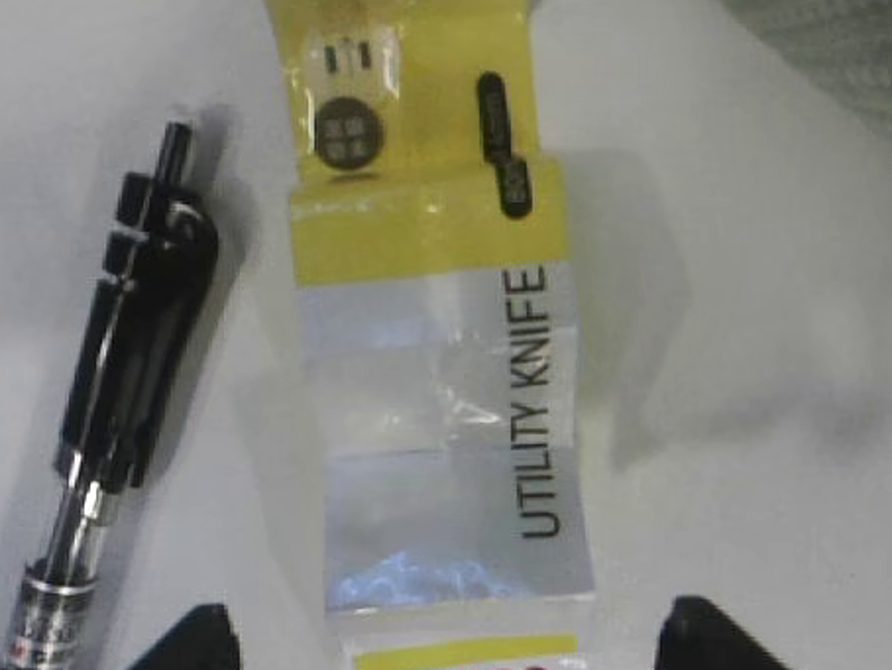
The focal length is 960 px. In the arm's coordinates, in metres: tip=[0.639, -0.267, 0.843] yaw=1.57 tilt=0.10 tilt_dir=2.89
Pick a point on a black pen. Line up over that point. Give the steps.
Black pen: at (162, 248)
Going straight down, the gripper lands at: (436, 555)
Offset right in the picture ~ -0.041 m
Offset up in the picture ~ 0.041 m
Picture right, in the arm's axes = (cos(yaw), sin(yaw)) = (cos(1.57), sin(1.57)) = (0.001, 1.000)
Picture up, in the arm's axes = (-sin(yaw), cos(yaw)) = (-1.000, 0.001)
Move = offset right * picture right + offset up * picture up = -0.041 * (0.001, 1.000) + 0.041 * (-1.000, 0.001) = (-0.041, -0.041) m
New position = tip + move = (0.639, -0.267) + (-0.041, -0.041) = (0.598, -0.308) m
Length of the move = sqrt((-0.041)**2 + (-0.041)**2) = 0.058 m
Lined up already (within 0.02 m)? 0.058 >= 0.02, so no
